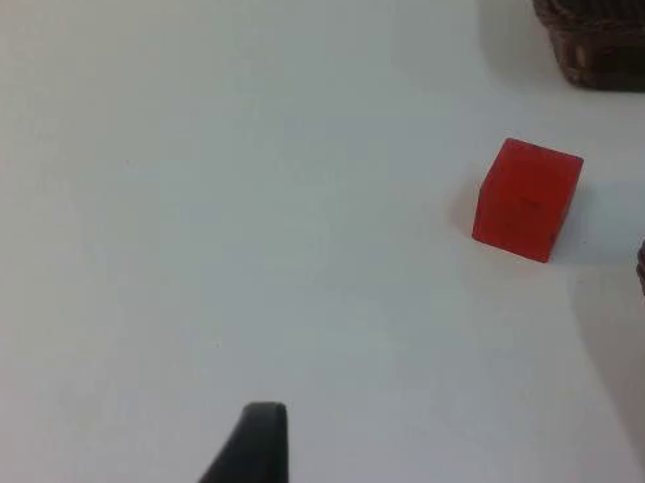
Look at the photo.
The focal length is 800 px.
**Which has more distance from the camera: the spot at pixel (94, 143) or the spot at pixel (491, 288)?
A) the spot at pixel (94, 143) B) the spot at pixel (491, 288)**
A

**Tell me the distance from the camera to the red cube at pixel (525, 198).
A) 0.291 m B) 0.471 m C) 0.180 m**
B

**Looking at this photo, what's the depth of the spot at pixel (465, 236)?
A) 0.516 m B) 2.044 m C) 0.259 m D) 1.027 m**
A

**how far past the spot at pixel (219, 361) is the spot at pixel (104, 150), depth-wise
A) 0.042 m B) 0.070 m C) 0.118 m**
C

**How far into the scene is the spot at pixel (102, 404), counting from the camera?
A) 0.662 m B) 0.984 m C) 0.445 m**
C

